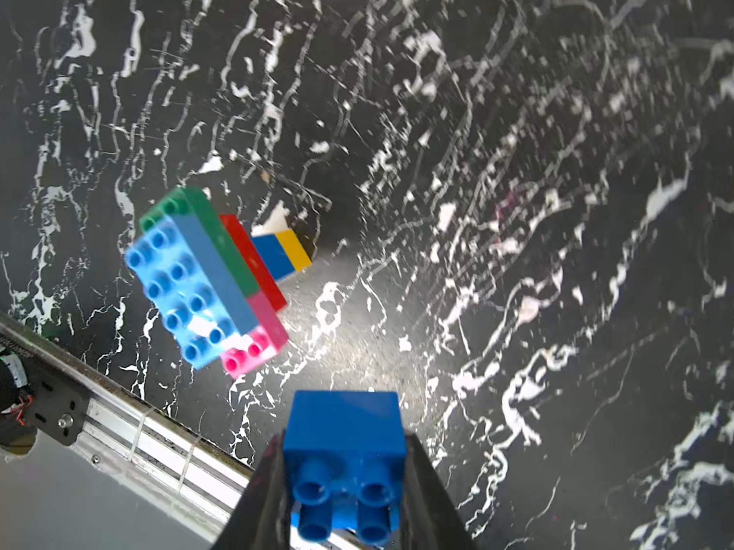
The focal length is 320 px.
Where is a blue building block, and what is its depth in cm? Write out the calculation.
Pixel: (176, 260)
Edge pixels: (153, 226), (227, 348)
Size in the image = √((227 - 153)² + (348 - 226)²) = 143 px
True size ≈ 6.2 cm
Distance = focal length × true size / size in the image = 320 × 6.2 / 143 = 13.9 cm
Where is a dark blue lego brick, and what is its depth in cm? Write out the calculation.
Pixel: (268, 246)
Edge pixels: (262, 235), (285, 276)
Size in the image = √((285 - 262)² + (276 - 235)²) = 47 px
True size ≈ 3.3 cm
Distance = focal length × true size / size in the image = 320 × 3.3 / 47 = 22.5 cm
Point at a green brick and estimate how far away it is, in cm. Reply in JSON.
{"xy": [185, 200], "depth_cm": 16.5}
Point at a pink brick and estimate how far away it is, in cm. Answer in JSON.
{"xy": [243, 359], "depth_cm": 16.8}
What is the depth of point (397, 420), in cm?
9.0
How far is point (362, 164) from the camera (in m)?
0.26
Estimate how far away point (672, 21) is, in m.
0.21
